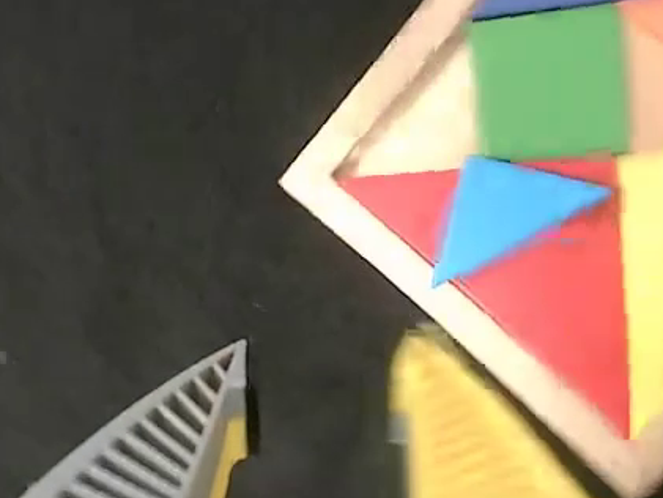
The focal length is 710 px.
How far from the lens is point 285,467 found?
0.201m

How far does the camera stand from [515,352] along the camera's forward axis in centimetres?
18.5

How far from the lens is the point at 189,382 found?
11.3 centimetres

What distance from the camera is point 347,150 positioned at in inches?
7.50

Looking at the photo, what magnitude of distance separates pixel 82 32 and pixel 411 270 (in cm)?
11.8

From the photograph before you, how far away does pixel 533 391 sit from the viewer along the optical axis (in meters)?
0.184

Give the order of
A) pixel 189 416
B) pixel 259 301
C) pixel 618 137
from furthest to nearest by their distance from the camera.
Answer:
pixel 259 301
pixel 618 137
pixel 189 416

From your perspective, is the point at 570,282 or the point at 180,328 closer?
the point at 570,282

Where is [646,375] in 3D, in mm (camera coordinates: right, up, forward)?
(77, -31, 181)

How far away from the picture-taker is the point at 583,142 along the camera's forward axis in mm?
181

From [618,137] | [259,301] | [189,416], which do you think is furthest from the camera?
[259,301]

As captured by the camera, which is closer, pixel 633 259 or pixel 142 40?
pixel 633 259

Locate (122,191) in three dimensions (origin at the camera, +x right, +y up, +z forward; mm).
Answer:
(-61, 17, 206)

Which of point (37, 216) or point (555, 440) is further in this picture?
point (37, 216)

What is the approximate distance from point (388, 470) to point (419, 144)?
89 millimetres

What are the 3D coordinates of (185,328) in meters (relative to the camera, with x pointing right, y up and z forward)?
(-0.042, -0.023, 0.204)

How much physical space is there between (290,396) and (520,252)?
73mm

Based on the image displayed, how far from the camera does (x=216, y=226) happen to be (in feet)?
0.663

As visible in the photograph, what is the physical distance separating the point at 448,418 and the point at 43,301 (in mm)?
146

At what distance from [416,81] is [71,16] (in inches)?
4.04

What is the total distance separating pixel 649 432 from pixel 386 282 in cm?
7.4

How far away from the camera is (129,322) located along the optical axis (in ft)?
0.679

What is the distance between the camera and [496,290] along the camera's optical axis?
0.608 feet
